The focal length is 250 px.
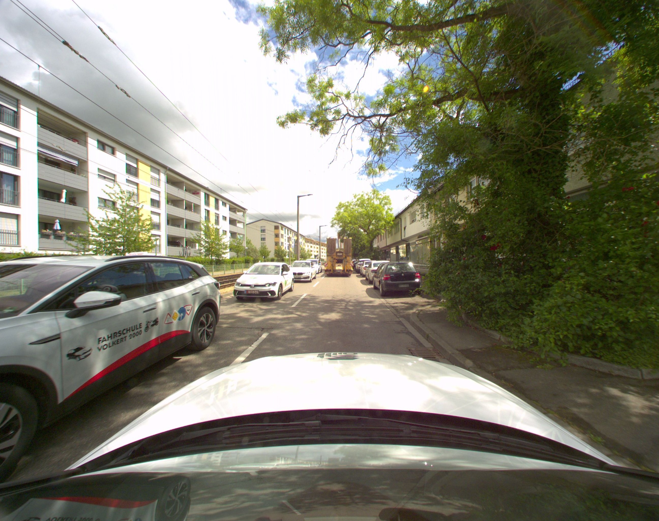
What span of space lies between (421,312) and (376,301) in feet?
9.53

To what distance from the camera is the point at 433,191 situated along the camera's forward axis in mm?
5397

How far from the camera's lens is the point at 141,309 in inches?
114

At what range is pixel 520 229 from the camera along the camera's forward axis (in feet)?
15.3

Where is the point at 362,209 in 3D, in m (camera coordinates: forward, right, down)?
(30.06, 3.52, -5.93)

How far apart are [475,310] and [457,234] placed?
1782mm

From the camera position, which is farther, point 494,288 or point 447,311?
point 447,311

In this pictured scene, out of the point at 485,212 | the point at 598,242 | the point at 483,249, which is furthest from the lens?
the point at 483,249

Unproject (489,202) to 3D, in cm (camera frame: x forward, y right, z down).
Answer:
(460, 290, -105)

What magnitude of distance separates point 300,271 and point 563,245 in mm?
13664

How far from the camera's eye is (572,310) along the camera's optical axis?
3.25m

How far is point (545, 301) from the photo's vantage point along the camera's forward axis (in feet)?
11.2

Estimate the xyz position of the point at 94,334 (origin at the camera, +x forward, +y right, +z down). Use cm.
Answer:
(230, -223, 70)

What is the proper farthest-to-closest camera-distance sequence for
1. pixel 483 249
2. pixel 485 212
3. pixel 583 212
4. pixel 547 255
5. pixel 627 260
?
pixel 483 249, pixel 485 212, pixel 547 255, pixel 583 212, pixel 627 260

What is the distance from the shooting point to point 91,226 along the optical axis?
61.5 feet

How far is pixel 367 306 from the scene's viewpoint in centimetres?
819

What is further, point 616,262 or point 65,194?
point 65,194

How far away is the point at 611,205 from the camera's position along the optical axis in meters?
3.85

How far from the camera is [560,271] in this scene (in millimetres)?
3990

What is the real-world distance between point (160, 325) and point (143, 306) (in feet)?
1.29

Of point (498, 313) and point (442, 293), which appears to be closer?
point (498, 313)

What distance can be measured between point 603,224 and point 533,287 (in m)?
1.32

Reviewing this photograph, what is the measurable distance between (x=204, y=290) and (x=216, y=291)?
1.43 ft
